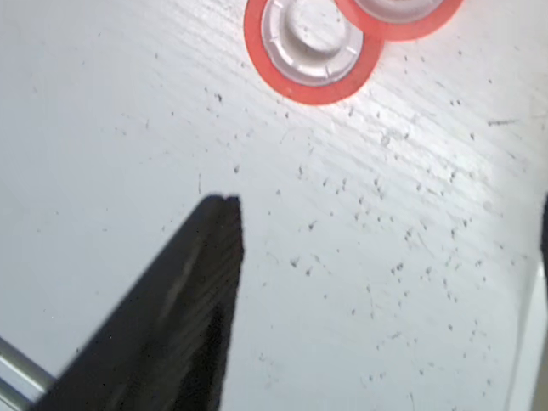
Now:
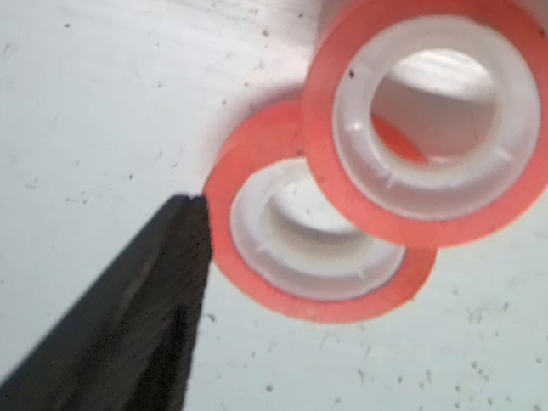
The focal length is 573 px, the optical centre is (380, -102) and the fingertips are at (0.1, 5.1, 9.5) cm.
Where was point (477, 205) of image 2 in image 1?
[411, 20]
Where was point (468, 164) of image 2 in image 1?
out of view
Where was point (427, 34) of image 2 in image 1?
out of view
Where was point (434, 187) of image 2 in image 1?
[389, 6]
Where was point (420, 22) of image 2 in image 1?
out of view
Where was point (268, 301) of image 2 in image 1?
[267, 76]
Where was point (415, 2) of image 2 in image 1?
out of view
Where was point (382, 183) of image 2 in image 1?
out of view
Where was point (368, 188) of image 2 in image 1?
out of view
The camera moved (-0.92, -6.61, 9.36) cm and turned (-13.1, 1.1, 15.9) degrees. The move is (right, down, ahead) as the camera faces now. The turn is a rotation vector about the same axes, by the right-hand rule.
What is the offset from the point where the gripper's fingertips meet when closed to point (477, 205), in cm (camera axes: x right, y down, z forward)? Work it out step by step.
Same point in image 1: (411, 20)
Lens distortion: small
Corrected for the turn = (411, 20) rotated by (13.1, -1.1, -15.9) degrees = (413, -123)
Shift in y = -123 - 205 = -328 px
Pixels from centre = -123 - (-102) = -21 px
Depth = (focal length * move down - pixels from centre * move ahead) / shift = (573 * (-6.61) - (-21) * 9.36) / (-328) = (-3787.53 - (-196.56)) / (-328) = -3590.97 / (-328) = 10.9 cm
Right of the camera ≈ 1.8 cm
Down from the camera ≈ 5.5 cm
Offset = (right, down, depth) - fingertips = (1.8, 5.5, 10.9) - (0.1, 5.1, 9.5) = (1.7, 0.4, 1.4) cm
Between the fingers? maybe
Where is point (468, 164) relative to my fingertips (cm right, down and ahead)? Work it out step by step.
Same point in image 1: out of view, so can't triangulate
Estimated depth ≈ 11.8 cm
Right of the camera ≈ 1.8 cm
Down from the camera ≈ 5.1 cm
Offset = (right, down, depth) - fingertips = (1.8, 5.1, 11.8) - (0.1, 5.1, 9.5) = (1.7, 0.0, 2.3) cm
Between the fingers? no
